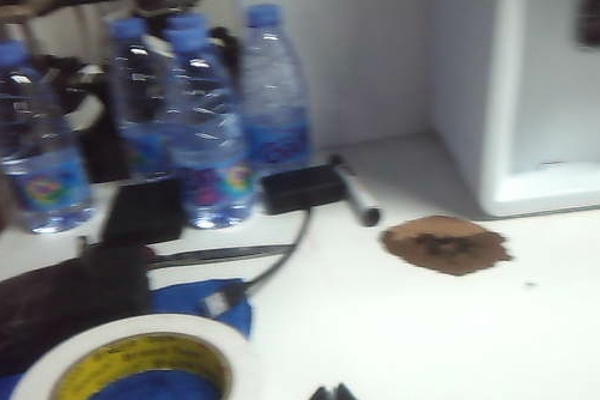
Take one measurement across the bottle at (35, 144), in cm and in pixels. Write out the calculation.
Actual size ≈ 15.8 cm
Opposite edges: (5, 42), (61, 230)
Size in the image = √((61 − 5)² + (230 − 42)²) = 196 px
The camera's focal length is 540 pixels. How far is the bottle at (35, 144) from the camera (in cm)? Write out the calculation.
Distance from the camera = focal length × actual size / size in the image = 540 × 15.8 / 196 = 43.5 cm
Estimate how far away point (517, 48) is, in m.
0.365
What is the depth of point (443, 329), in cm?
34.0
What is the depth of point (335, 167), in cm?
52.3
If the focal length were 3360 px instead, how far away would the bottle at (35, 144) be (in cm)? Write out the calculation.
Distance from the camera = focal length × actual size / size in the image = 3360 × 15.8 / 196 = 270.9 cm
